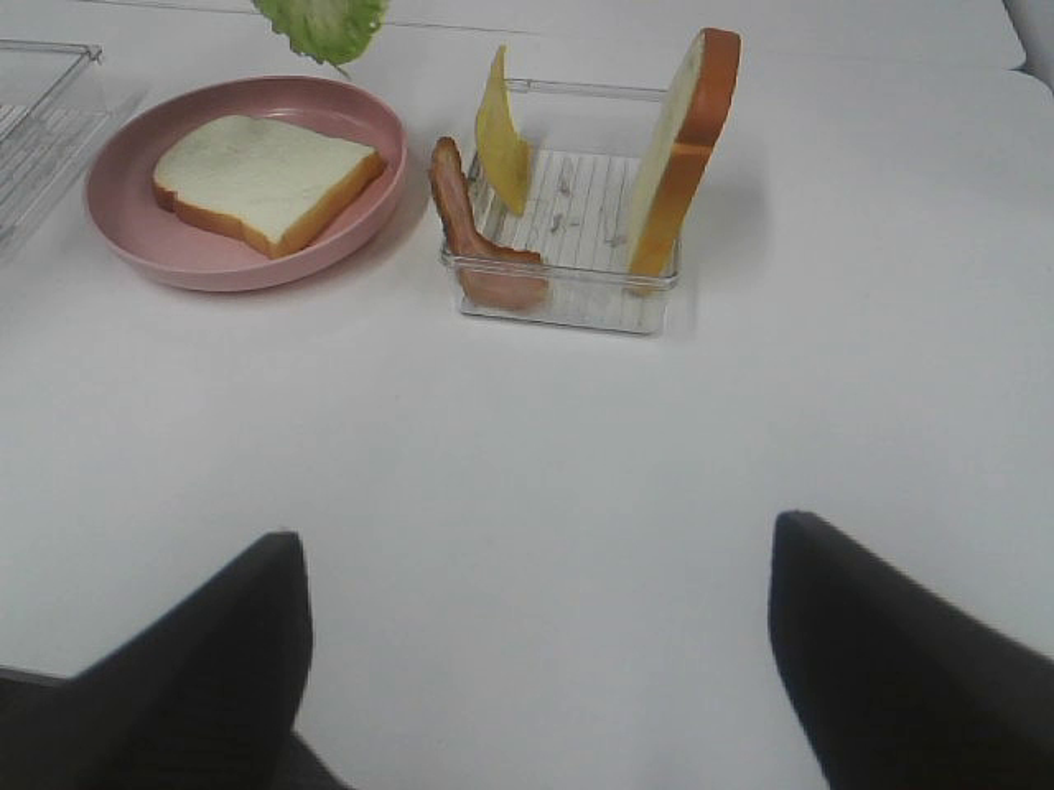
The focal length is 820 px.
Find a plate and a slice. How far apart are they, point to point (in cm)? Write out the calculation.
Plate: pixel (177, 254), depth: about 51.6 cm
Slice: pixel (265, 181), depth: about 52.9 cm
Difference across the image: about 7.0 cm
Depth difference = 52.9 - 51.6 = 1.3 cm
Straight-line distance = sqrt(difference across the image^2 + depth difference^2) = sqrt(7.0^2 + 1.3^2) = 7.1 cm
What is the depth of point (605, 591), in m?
0.38
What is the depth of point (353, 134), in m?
0.59
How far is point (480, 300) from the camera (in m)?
0.48
